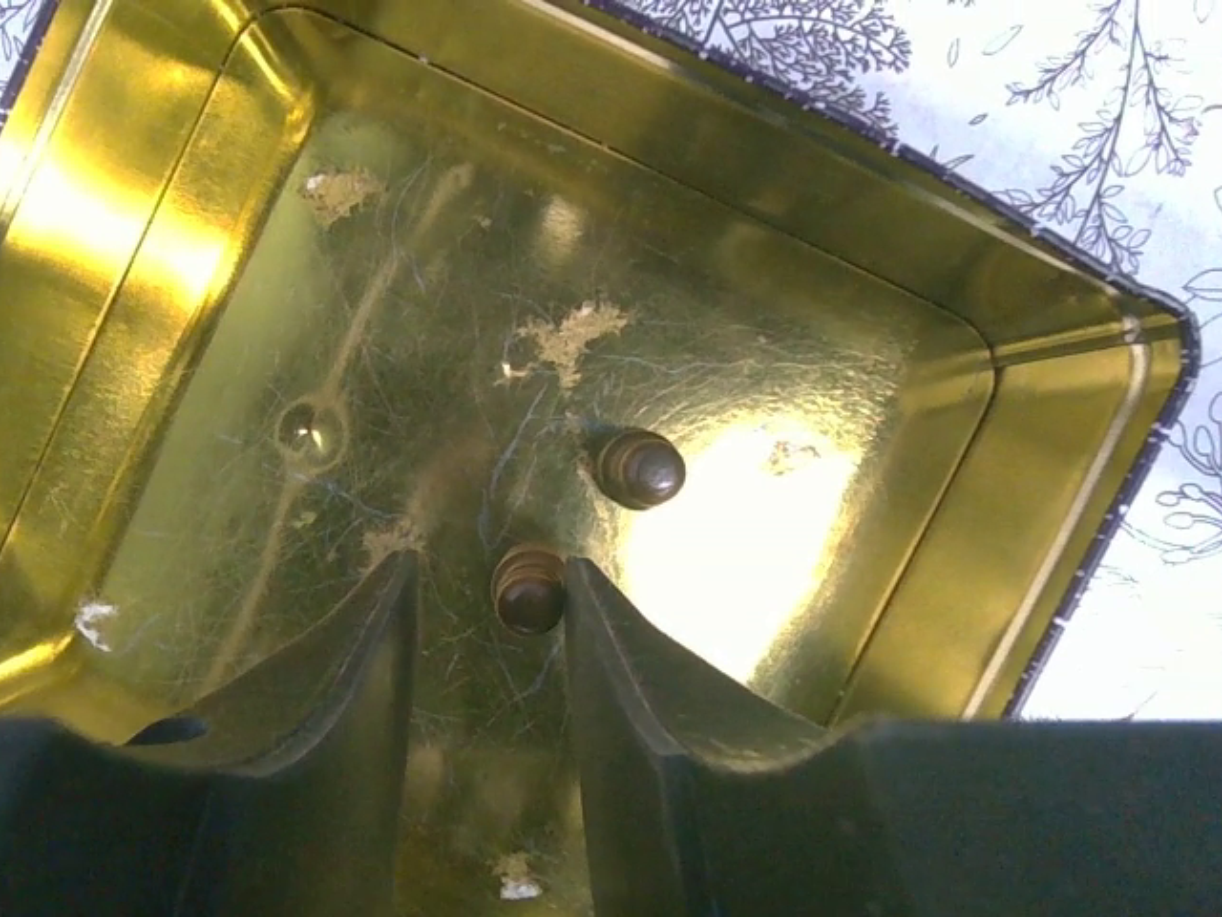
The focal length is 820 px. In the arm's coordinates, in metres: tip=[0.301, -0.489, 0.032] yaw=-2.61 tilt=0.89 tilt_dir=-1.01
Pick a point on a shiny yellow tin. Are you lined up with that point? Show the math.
Shiny yellow tin: pixel (104, 209)
Spot straight below the gripper: (498, 563)
Error right in the picture ≈ -0.072 m
Error up in the picture ≈ 0.067 m
Picture right, in the arm's axes = (cos(yaw), sin(yaw)) = (cos(-2.61), sin(-2.61)) = (-0.862, -0.507)
Picture up, in the arm's axes = (-sin(yaw), cos(yaw)) = (0.507, -0.862)
Move = error right × picture right + error up × picture up = -0.072 × (-0.862, -0.507) + 0.067 × (0.507, -0.862) = (0.096, -0.021) m
Goal = tip + move = (0.301, -0.489) + (0.096, -0.021) = (0.397, -0.510) m
Length of the move = √(0.096² + (-0.021)²) = 0.098 m
Lined up (within 0.02 m)? 0.098 ≥ 0.02, so no
